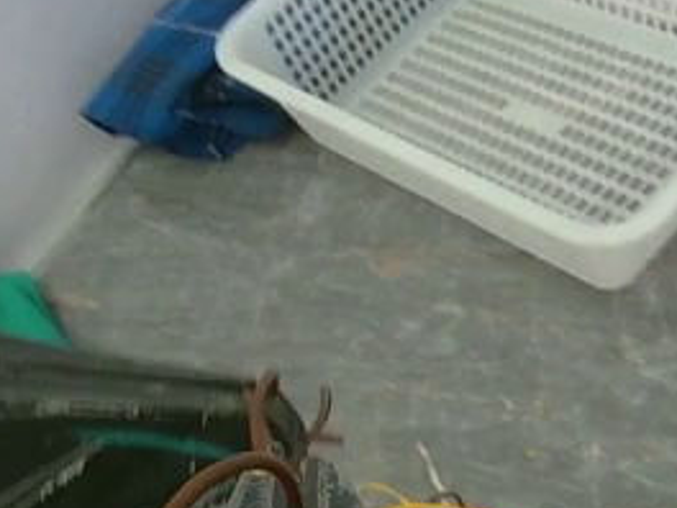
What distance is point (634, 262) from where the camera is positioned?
1.932 ft

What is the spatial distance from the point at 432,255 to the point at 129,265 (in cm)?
23.1

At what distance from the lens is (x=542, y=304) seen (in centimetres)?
62.4

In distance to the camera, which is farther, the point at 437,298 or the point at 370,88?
the point at 370,88

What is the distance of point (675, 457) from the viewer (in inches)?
21.16

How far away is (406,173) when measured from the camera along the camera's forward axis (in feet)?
2.17

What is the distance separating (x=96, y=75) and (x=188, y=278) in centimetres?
23.5

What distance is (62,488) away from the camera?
186 mm

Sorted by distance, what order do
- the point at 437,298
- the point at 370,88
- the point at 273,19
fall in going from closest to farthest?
the point at 437,298 < the point at 273,19 < the point at 370,88

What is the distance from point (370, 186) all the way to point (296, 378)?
0.16 meters

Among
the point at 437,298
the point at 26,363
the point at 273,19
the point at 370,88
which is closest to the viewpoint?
the point at 26,363

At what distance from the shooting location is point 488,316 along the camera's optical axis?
24.78 inches

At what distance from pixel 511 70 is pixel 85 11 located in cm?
34.8

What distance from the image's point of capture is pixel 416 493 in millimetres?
567

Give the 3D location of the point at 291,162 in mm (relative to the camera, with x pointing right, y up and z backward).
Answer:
(-36, 67, -764)

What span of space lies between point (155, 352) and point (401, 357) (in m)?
0.18

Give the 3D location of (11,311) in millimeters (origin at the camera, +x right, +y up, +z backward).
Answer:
(-228, -41, -692)

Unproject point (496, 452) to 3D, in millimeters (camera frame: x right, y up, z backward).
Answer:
(90, -114, -569)

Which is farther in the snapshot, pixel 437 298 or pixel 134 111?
pixel 134 111

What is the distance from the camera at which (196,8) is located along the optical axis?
80.8 centimetres

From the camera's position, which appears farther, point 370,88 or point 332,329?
point 370,88

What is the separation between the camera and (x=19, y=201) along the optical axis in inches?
32.64

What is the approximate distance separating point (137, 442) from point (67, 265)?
0.61 m
